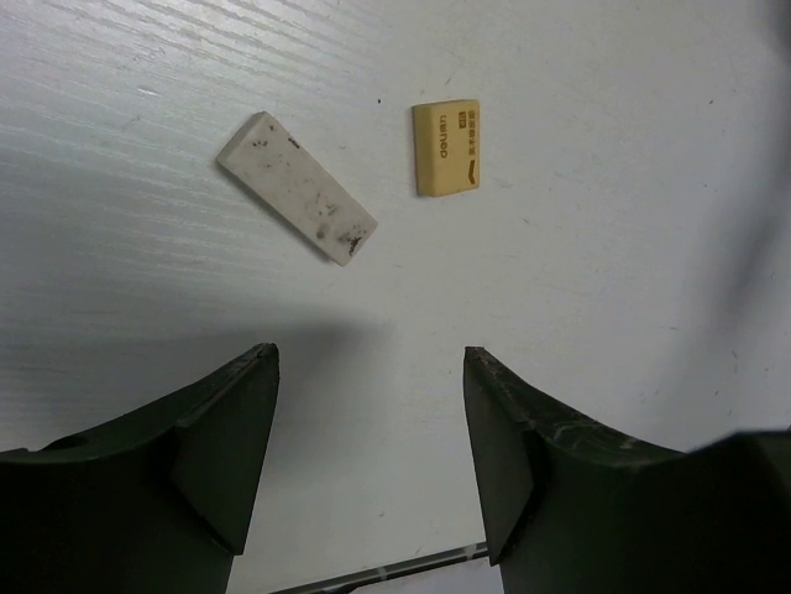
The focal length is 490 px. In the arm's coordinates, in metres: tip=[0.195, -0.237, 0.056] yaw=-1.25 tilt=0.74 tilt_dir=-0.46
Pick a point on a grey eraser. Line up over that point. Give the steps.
Grey eraser: at (297, 188)
Where the gripper would land: (309, 309)
Offset right in the picture: about -0.007 m
Offset up in the picture: about 0.048 m
Picture right, in the arm's axes = (cos(yaw), sin(yaw)) = (cos(-1.25), sin(-1.25)) = (0.315, -0.949)
Picture up, in the arm's axes = (-sin(yaw), cos(yaw)) = (0.949, 0.315)
Move = offset right * picture right + offset up * picture up = -0.007 * (0.315, -0.949) + 0.048 * (0.949, 0.315) = (0.043, 0.022) m
Target = tip + move = (0.195, -0.237) + (0.043, 0.022) = (0.238, -0.215) m
Distance to move = sqrt(0.043^2 + 0.022^2) = 0.048 m
Lined up before the move (within 0.02 m)? 0.048 >= 0.02, so no
